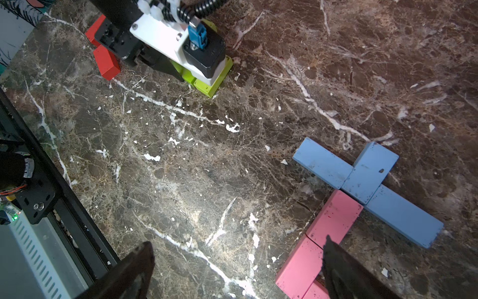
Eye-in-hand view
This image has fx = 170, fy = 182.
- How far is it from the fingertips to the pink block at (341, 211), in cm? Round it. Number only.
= 14
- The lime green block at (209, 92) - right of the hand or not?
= No
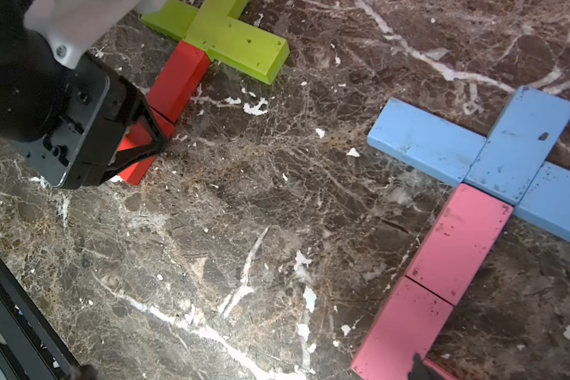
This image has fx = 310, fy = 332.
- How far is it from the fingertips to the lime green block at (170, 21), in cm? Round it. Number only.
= 28
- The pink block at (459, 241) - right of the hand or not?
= Yes
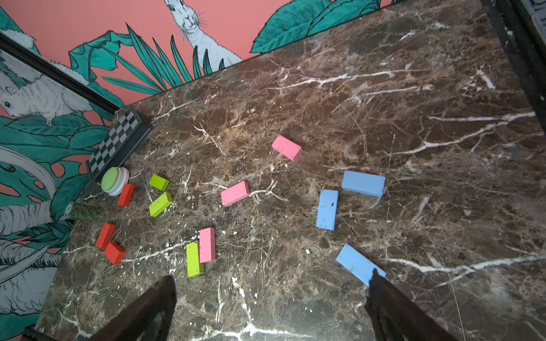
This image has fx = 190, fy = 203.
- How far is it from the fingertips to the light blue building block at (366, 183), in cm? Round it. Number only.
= 26
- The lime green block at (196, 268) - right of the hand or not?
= No
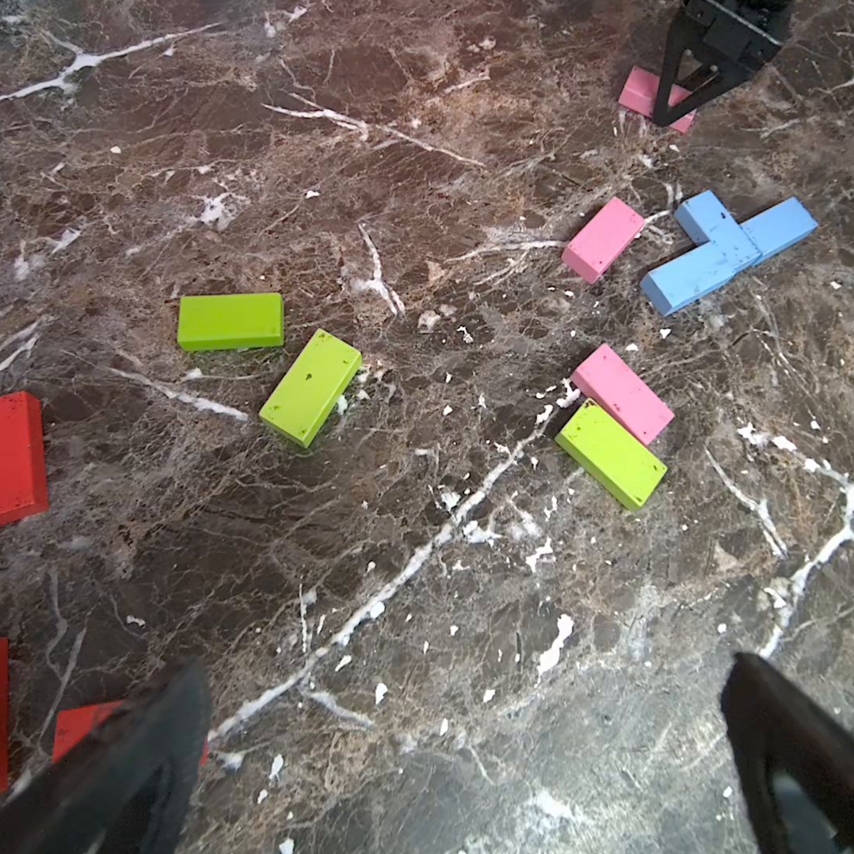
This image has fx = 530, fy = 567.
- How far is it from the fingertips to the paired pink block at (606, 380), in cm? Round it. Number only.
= 26
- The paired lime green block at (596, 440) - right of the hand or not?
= Yes
